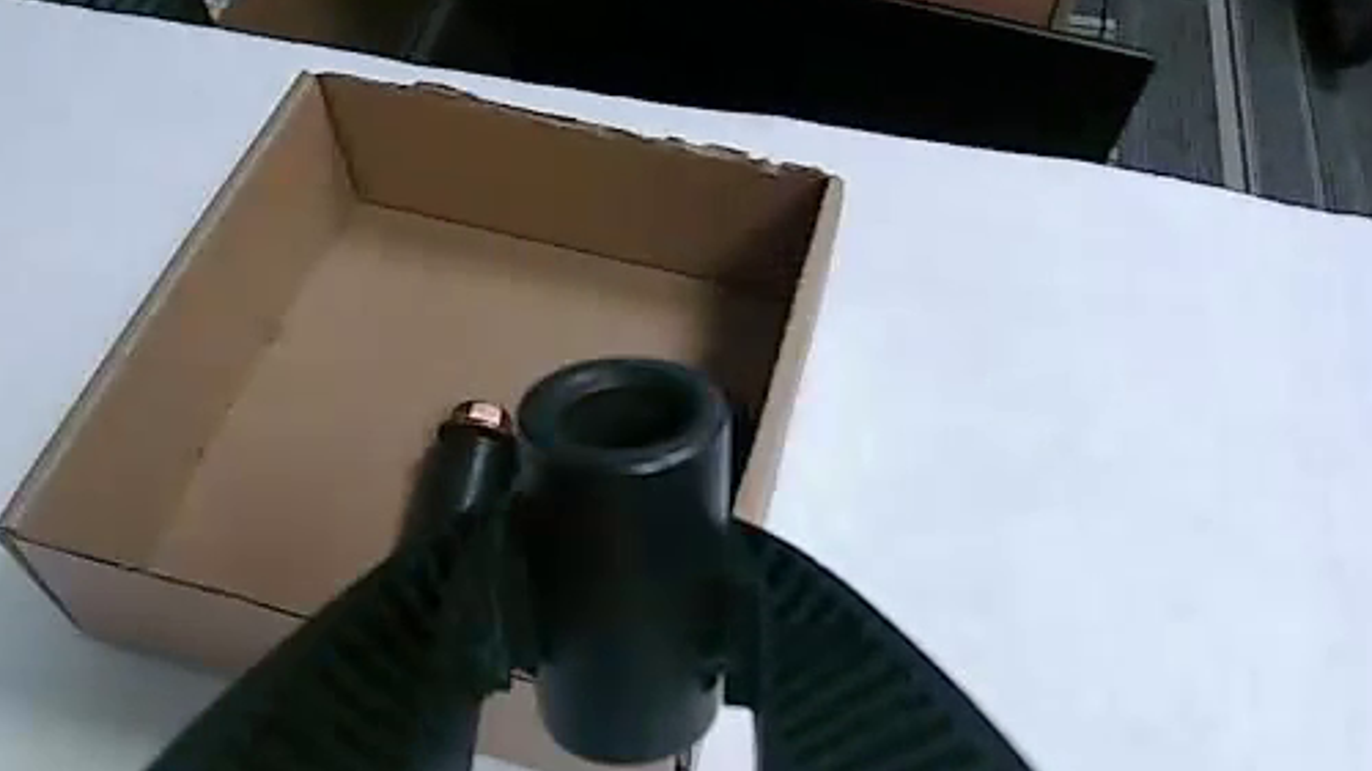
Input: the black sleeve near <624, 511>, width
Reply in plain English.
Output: About 22 millimeters.
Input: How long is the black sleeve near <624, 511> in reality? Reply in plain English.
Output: 44 millimeters, roughly.
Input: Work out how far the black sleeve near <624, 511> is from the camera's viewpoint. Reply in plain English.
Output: Depth: 118 millimeters.
